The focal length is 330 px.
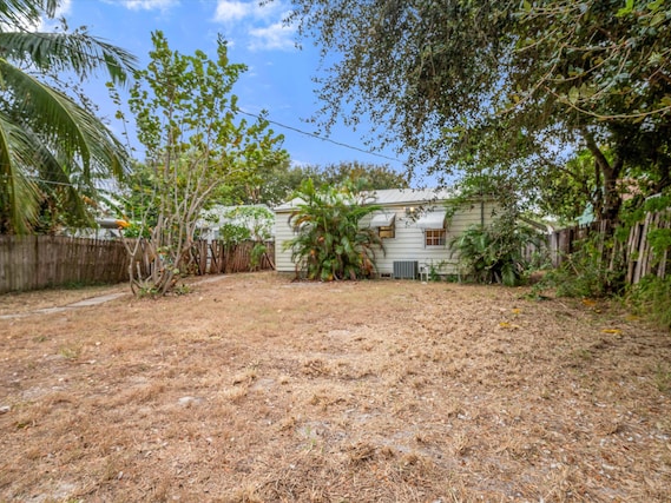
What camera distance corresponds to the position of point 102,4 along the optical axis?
6043 millimetres

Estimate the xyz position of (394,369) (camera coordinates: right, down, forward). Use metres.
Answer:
(0.43, 0.86, 2.41)

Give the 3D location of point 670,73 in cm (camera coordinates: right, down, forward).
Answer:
(237, -126, 226)

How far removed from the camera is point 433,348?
2.89m

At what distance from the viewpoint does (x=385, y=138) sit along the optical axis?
11.0 feet

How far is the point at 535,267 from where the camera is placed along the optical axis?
6.70 metres

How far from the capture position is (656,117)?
3372 millimetres

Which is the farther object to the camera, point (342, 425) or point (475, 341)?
point (475, 341)

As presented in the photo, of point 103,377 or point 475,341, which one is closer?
point 103,377

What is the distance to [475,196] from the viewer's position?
770cm

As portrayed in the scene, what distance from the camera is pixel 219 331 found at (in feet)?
11.6

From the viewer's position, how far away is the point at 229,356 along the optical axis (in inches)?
108

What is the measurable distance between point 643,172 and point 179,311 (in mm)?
6755

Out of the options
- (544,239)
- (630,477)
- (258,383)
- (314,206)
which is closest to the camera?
(630,477)

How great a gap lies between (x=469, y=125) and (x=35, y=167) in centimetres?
718

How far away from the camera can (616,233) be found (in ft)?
13.9

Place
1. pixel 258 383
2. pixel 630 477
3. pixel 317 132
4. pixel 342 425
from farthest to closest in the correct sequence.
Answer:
pixel 317 132 > pixel 258 383 > pixel 342 425 > pixel 630 477

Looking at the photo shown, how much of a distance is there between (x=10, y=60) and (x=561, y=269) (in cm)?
1052

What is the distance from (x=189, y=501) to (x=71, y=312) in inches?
183

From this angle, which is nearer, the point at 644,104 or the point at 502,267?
the point at 644,104

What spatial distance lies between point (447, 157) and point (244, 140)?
11.5 ft

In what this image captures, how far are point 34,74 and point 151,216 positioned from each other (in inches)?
196

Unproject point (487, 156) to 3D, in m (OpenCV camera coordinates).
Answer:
(1.77, -1.11, 3.81)
